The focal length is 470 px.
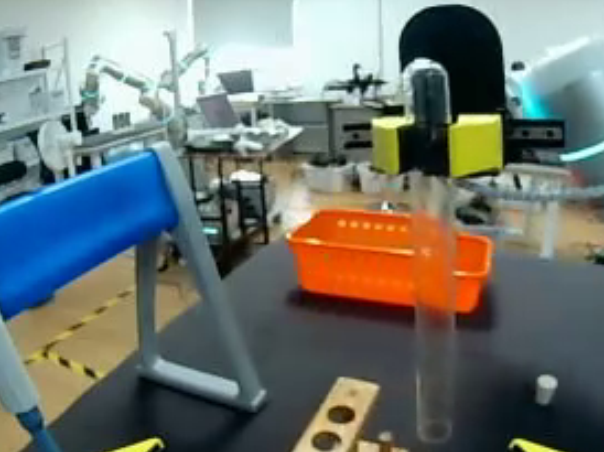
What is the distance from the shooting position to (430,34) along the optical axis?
0.275 meters

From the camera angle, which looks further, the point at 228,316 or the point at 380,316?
the point at 380,316

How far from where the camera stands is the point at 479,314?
0.613m

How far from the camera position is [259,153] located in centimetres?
207.5

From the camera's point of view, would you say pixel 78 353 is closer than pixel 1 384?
No

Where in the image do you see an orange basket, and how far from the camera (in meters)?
(389, 261), 0.626 meters

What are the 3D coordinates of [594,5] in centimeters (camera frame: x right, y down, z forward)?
(307.1, -250.6, 395.4)

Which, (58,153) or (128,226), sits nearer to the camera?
(128,226)

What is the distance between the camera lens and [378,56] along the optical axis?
5156 mm

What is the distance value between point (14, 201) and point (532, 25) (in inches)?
208.15

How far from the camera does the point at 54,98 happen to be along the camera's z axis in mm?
4327

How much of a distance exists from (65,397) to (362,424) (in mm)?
1696

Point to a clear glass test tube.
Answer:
(433, 256)

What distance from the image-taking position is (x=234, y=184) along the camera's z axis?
293.6cm

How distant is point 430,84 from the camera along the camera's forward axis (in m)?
0.191

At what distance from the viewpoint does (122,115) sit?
11.255ft

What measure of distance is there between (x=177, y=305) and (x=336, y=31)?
13.698ft

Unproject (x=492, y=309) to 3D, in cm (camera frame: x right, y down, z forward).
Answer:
(27.1, 11.6, 62.1)

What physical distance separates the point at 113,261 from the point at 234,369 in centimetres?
272.2

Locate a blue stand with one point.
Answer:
(49, 243)
